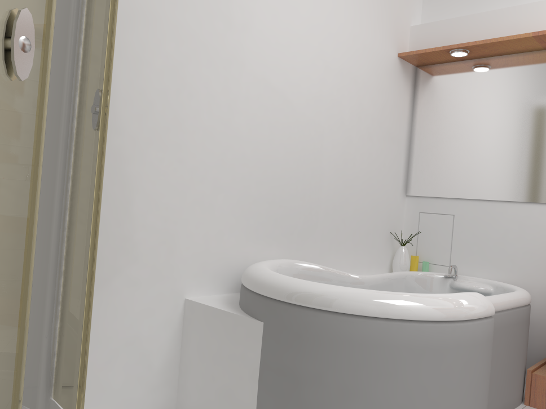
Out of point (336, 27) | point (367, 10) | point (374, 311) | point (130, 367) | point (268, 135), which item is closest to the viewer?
point (374, 311)

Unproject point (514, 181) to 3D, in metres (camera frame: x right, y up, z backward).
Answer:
(1.43, 0.14, -2.97)

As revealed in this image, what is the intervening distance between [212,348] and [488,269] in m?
1.90

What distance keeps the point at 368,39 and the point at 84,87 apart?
203 cm

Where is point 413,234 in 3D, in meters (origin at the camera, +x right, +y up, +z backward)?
(0.95, -0.20, -3.39)

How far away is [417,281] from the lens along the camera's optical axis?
305 centimetres

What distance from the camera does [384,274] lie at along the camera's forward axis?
9.25ft

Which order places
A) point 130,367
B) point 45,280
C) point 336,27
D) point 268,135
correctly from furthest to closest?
point 336,27 → point 268,135 → point 130,367 → point 45,280

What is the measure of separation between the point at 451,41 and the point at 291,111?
133 cm

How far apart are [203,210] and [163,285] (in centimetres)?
35

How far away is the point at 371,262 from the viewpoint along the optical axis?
3153mm

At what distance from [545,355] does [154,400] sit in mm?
2161

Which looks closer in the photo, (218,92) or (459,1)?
(218,92)

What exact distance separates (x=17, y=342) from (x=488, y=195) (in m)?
2.86

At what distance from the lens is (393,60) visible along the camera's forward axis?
3.21 meters

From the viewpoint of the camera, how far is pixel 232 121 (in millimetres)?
2210

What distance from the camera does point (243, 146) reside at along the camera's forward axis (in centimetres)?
227

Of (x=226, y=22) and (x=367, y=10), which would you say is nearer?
(x=226, y=22)

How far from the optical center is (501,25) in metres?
2.94

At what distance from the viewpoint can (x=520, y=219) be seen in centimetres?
294

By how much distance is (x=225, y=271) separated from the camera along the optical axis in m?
2.24

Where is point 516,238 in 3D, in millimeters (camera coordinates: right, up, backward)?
(1430, -197, -2955)
